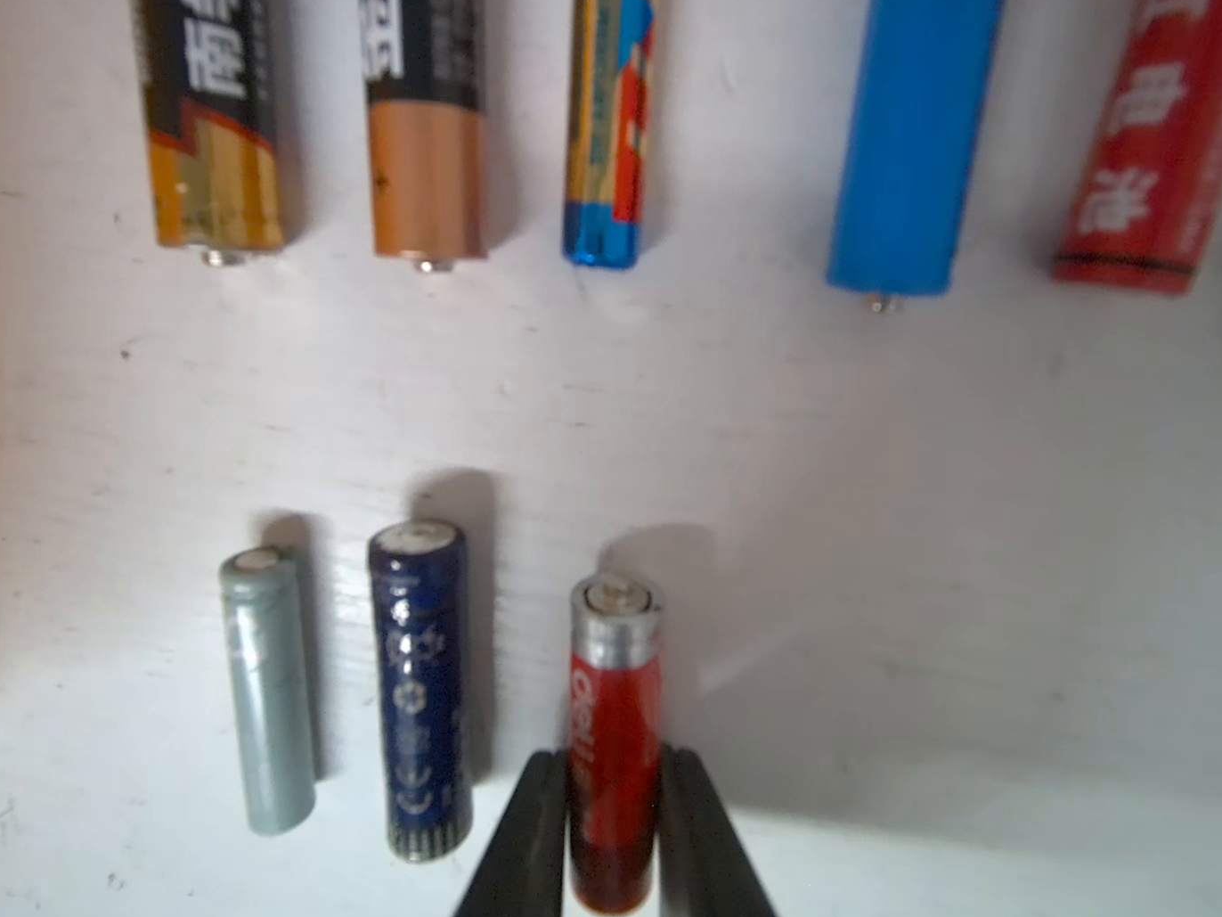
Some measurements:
- approx. length of the grey battery near (x=262, y=583) (mm): 44
- approx. length of the dark blue battery near (x=417, y=557) (mm): 49
- the pale gold battery near (x=428, y=137) to the dark blue battery near (x=417, y=557) dist (mm): 48
